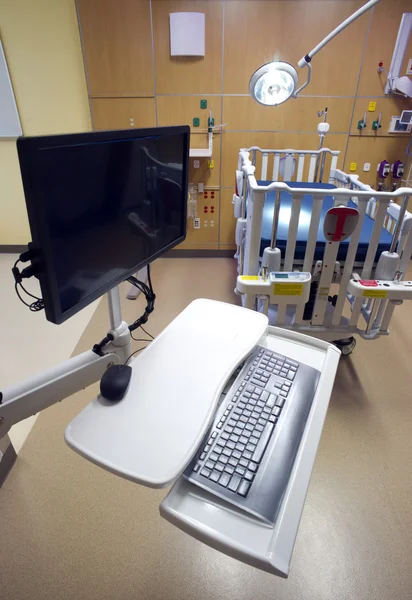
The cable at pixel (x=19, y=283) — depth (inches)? around 33.0 in
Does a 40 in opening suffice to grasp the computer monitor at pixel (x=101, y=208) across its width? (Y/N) Y
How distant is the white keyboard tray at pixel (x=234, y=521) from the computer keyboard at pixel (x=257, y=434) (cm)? around 19.8 cm
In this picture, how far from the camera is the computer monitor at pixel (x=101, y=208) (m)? around 0.868 m
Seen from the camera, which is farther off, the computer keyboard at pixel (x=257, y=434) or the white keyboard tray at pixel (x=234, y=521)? the computer keyboard
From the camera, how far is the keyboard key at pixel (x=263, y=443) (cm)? around 89.2 cm
